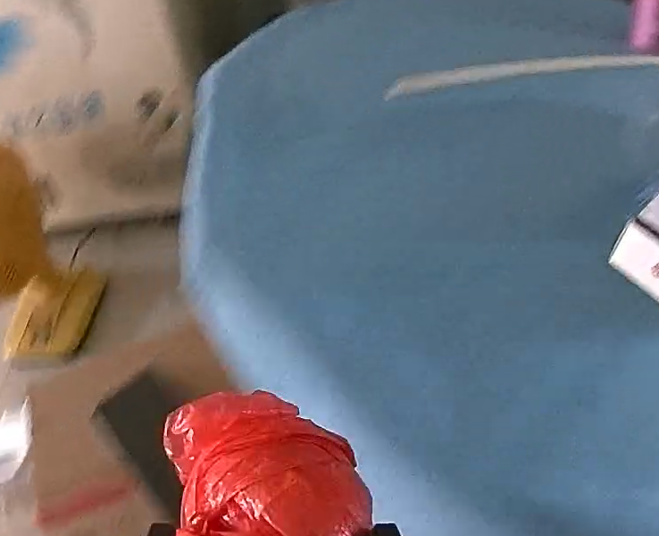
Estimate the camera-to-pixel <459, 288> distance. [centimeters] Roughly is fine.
about 26 cm
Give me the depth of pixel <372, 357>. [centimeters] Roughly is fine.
about 23 cm
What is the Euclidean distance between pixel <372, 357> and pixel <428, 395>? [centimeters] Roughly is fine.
about 3 cm
